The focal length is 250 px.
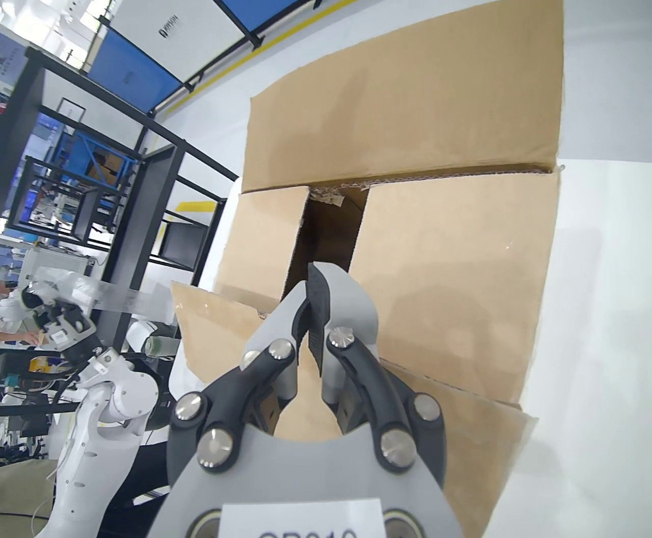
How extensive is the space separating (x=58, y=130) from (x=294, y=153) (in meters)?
4.43

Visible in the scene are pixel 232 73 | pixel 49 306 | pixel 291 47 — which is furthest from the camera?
pixel 232 73

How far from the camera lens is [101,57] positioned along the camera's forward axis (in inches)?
104.64

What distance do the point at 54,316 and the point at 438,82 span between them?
57.0 cm

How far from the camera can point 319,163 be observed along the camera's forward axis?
232 mm

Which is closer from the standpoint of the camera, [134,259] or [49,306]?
[49,306]

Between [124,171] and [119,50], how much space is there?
1.47 metres

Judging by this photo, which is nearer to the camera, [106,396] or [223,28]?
[106,396]

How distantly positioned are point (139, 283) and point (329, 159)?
68.5 cm

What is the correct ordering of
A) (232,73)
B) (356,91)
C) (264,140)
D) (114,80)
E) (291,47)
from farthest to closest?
(114,80)
(232,73)
(291,47)
(264,140)
(356,91)

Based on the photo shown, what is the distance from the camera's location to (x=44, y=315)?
38.1cm

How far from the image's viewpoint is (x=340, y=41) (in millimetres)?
1503

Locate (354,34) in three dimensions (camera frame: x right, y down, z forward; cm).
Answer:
(26.3, -158.6, 144.3)

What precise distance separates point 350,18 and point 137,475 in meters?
2.59

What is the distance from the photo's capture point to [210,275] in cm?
62.6

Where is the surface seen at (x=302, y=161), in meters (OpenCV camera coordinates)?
(-0.012, -0.118, 0.246)

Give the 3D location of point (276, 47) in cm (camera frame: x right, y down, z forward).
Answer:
(-31.7, -201.5, 197.4)

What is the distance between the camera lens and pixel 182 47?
2374mm

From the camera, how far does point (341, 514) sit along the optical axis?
0.05m

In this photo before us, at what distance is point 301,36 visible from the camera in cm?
179.5

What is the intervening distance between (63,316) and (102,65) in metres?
4.34

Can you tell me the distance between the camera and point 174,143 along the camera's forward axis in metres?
0.66

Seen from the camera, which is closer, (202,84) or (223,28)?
(223,28)
